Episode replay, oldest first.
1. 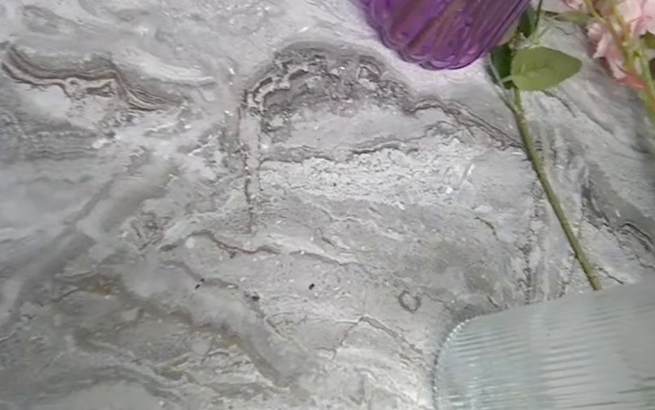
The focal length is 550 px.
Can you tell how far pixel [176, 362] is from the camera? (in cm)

24.5 cm

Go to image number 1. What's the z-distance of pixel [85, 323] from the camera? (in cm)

23.4 cm

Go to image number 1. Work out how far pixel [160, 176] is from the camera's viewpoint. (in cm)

27.2 cm

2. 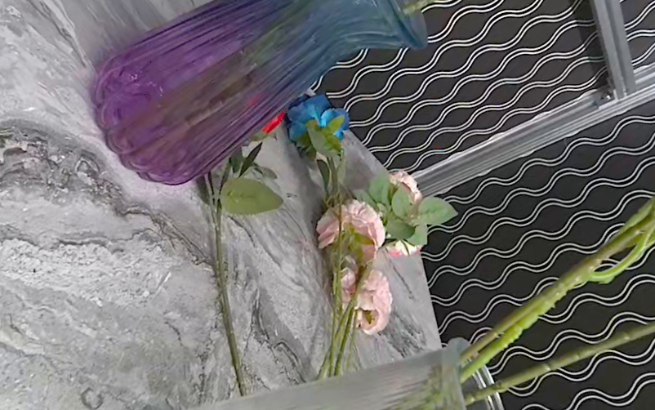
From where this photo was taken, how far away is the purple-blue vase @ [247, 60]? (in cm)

34.8 cm

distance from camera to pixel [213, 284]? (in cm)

43.3 cm

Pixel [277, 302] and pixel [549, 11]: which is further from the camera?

pixel [549, 11]

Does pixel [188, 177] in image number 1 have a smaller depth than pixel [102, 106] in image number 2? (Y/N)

Y

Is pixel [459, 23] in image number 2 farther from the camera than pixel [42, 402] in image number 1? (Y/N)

Y

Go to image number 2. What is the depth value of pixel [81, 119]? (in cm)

37.2 cm

